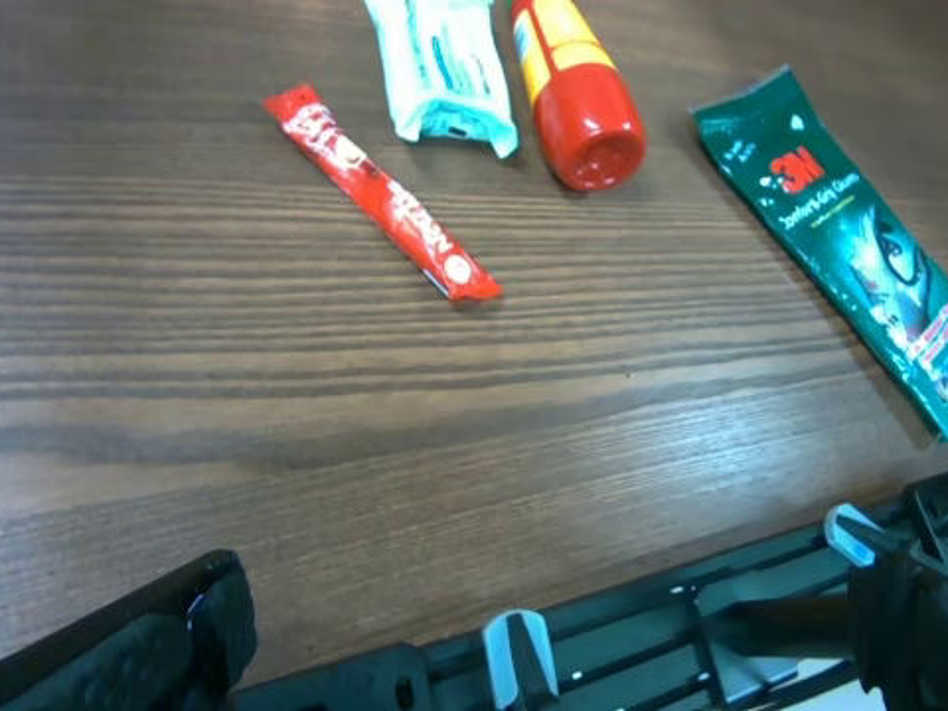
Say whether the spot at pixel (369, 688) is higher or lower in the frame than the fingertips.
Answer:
The spot at pixel (369, 688) is lower in the frame.
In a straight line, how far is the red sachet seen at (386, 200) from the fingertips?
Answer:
My estimate: 27.6 centimetres.
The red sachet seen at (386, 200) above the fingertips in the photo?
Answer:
Yes.
